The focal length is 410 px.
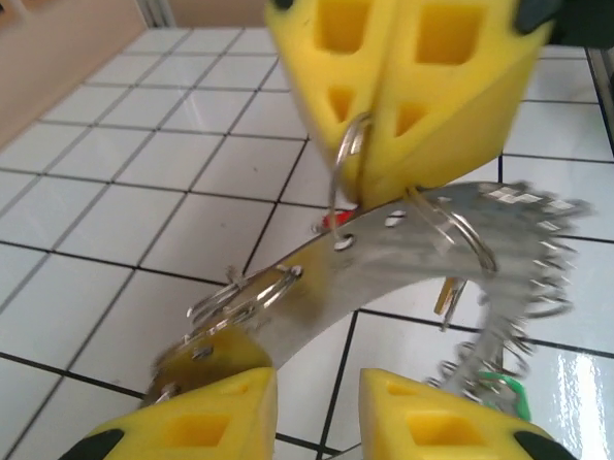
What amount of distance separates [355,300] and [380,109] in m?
0.04

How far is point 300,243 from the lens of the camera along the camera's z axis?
14.02 inches

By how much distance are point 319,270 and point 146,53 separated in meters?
0.72

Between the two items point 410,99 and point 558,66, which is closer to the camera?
point 410,99

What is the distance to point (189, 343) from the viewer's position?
8.2 cm

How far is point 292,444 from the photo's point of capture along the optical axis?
0.25m

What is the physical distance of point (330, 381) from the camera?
10.67 inches

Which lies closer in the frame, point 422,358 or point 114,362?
point 422,358

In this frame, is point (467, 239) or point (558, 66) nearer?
point (467, 239)

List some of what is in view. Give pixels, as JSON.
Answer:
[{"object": "blurred silvery band", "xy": [386, 258]}, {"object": "keyring", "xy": [341, 162]}]

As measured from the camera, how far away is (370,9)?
7.3 cm

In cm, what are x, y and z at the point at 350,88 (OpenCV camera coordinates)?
(0.8, -2.5, 7.3)

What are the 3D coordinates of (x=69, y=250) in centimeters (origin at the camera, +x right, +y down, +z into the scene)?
(-22.8, 1.9, 39.1)

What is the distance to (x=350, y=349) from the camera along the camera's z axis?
0.28m

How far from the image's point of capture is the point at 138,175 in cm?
45.5

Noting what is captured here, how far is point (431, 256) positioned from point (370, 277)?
0.01 metres

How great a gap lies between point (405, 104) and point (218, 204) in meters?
0.35

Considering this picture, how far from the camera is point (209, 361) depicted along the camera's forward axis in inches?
3.33
